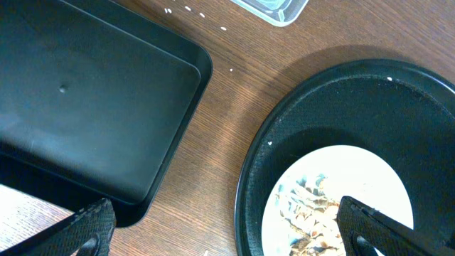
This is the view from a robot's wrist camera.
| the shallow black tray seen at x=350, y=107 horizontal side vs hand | Right. |
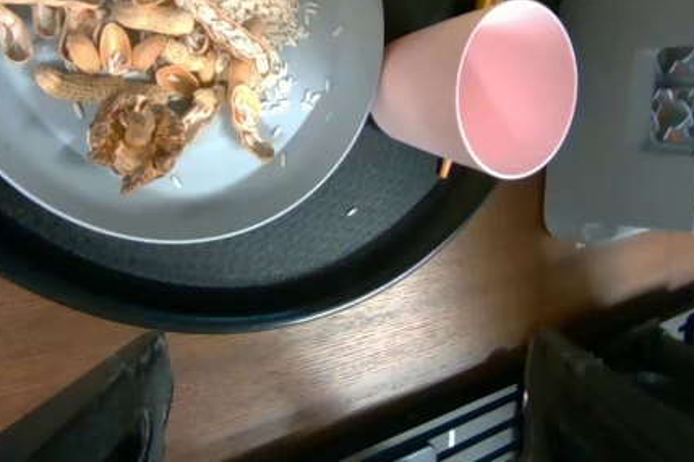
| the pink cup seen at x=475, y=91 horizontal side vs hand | Right. |
